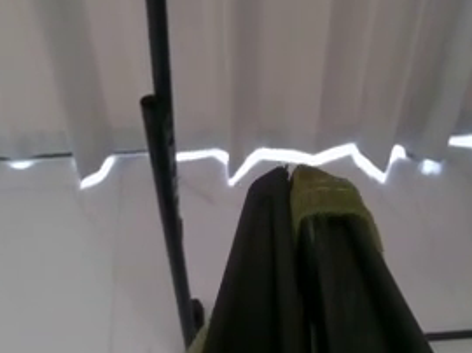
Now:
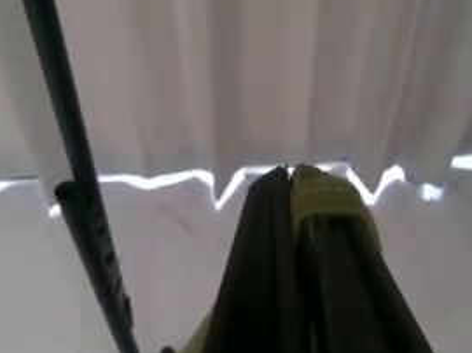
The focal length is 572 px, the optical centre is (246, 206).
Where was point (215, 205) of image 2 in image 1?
[229, 182]
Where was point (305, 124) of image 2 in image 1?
[315, 104]
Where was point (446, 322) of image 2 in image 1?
[448, 279]
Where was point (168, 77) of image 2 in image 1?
[193, 58]
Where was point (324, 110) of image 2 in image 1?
[333, 91]
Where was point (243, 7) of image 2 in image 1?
out of view
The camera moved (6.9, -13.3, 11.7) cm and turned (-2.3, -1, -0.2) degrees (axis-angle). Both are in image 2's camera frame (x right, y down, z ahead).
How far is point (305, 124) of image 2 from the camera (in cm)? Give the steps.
In image 1: (315, 104)
Lens distortion: small
Corrected for the turn = (315, 104) rotated by (2.3, 1, 0.2) degrees = (326, 80)
Disparity in y = 80 - 124 = -44 px
Pixels from centre = 80 - 206 = -126 px
Depth = (focal length * move down - pixels from centre * move ahead) / disparity = (572 * (-13.3) - (-126) * 11.7) / (-44) = (-7607.6 - (-1474.2)) / (-44) = -6133.4 / (-44) = 139.4 cm
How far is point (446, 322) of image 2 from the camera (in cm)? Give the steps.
In image 1: (448, 279)
Lens distortion: small
Corrected for the turn = (448, 279) rotated by (2.3, 1, 0.2) degrees = (458, 257)
Disparity in y = 257 - 322 = -65 px
Pixels from centre = 257 - 206 = 51 px
Depth = (focal length * move down - pixels from centre * move ahead) / disparity = (572 * (-13.3) - 51 * 11.7) / (-65) = (-7607.6 - 596.7) / (-65) = -8204.3 / (-65) = 126.2 cm
